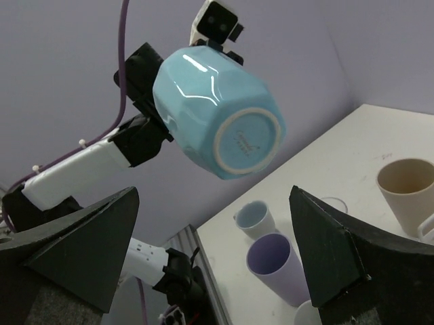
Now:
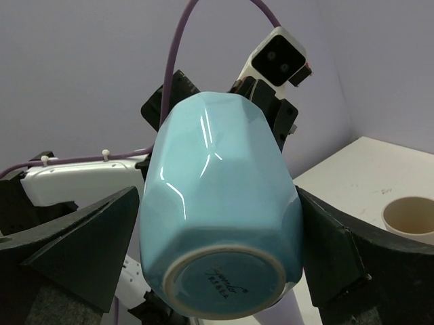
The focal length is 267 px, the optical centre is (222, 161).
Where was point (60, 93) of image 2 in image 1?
[65, 93]
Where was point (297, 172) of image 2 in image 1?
[300, 145]
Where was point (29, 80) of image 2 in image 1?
[35, 84]
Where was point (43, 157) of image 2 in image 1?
moved
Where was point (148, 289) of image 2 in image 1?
[165, 262]
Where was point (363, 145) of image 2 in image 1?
[364, 113]
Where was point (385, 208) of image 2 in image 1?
[379, 173]
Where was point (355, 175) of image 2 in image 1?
[356, 142]
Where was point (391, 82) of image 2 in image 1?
[386, 46]
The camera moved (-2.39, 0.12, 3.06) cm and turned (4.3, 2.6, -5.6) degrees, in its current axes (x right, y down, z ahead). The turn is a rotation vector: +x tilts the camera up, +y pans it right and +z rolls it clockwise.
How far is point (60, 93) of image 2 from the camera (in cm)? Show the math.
Same point in image 1: (65, 93)
Lens distortion: small
Without the rotation = (65, 93) rotated by (-4.3, -2.6, 5.6) degrees = (58, 97)
Parallax in y = 97 − 93 = 4 px, too small to triangulate
Estimated depth ≈ 62.4 cm
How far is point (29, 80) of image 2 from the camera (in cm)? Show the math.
Same point in image 1: (35, 84)
Lens distortion: small
Without the rotation = (35, 84) rotated by (-4.3, -2.6, 5.6) degrees = (28, 85)
Parallax in y = 85 − 80 = 5 px, too small to triangulate
Estimated depth ≈ 59.7 cm
